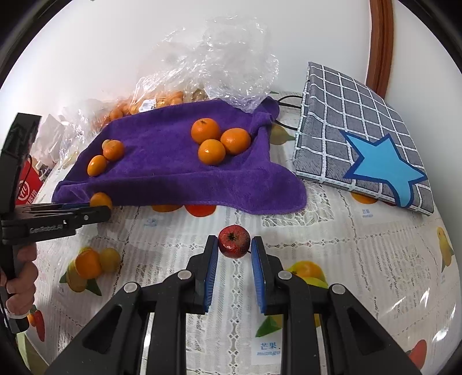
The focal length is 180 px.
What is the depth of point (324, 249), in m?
0.147
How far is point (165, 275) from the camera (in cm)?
14.4
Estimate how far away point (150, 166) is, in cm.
23.8
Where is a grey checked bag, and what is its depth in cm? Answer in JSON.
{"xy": [361, 130], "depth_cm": 22.8}
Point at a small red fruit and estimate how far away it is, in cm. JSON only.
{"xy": [234, 241], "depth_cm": 11.4}
